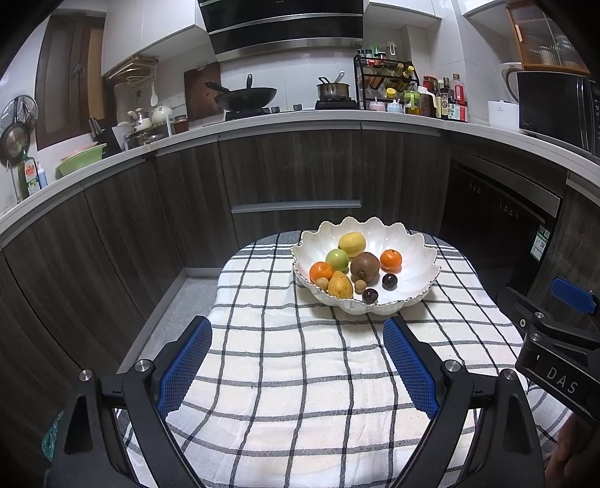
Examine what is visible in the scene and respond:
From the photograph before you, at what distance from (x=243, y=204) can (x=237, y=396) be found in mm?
874

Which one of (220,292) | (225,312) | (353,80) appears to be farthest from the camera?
(353,80)

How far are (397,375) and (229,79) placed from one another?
1.648 meters

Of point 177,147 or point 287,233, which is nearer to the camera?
point 287,233

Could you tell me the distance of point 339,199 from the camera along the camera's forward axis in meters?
0.963

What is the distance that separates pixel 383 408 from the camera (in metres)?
0.227

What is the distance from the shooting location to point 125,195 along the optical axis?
0.754m

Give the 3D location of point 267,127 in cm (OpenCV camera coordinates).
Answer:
(-11.9, -50.8, 81.1)

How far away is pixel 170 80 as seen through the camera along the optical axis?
105.8cm

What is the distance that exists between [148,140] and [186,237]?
74.5cm

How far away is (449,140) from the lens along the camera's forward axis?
72.7 centimetres

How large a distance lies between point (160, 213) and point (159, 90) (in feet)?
3.207

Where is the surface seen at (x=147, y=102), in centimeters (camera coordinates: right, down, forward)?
(-104.2, -106.7, 108.4)

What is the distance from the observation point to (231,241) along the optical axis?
112.2 cm

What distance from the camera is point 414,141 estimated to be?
2.547 ft

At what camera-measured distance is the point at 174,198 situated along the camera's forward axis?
39.48 inches

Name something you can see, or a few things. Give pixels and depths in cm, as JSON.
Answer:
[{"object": "checked cloth", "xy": [300, 375], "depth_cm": 28.7}]
